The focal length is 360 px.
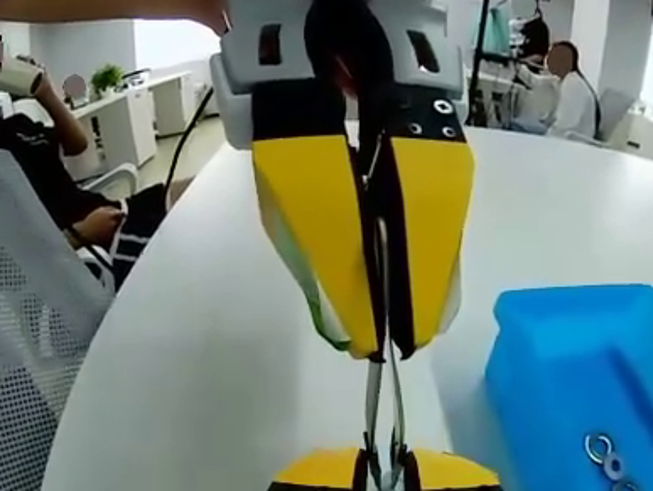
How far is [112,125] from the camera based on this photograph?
2.706m

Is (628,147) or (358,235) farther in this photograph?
(628,147)

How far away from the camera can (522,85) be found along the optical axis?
174.7cm

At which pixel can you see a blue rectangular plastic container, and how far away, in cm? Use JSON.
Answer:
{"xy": [589, 366], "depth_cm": 16.4}

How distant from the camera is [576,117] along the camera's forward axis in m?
1.544

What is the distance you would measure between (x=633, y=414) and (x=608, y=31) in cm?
427.2

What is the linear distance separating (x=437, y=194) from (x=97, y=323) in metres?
0.272

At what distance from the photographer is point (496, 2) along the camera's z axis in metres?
1.361

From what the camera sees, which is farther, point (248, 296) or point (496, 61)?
point (496, 61)

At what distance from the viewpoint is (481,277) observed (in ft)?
0.812

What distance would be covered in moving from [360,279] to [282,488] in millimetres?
56

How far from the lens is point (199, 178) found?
443mm

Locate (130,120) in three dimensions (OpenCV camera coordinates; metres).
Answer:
(-1.773, -1.138, 2.706)

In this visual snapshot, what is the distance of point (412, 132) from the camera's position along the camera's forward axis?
8.4 cm

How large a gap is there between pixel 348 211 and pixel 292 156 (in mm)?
18

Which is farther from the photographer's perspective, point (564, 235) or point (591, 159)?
point (591, 159)

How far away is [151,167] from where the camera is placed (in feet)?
9.388

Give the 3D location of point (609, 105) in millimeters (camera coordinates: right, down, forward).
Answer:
(1661, -948, 1558)
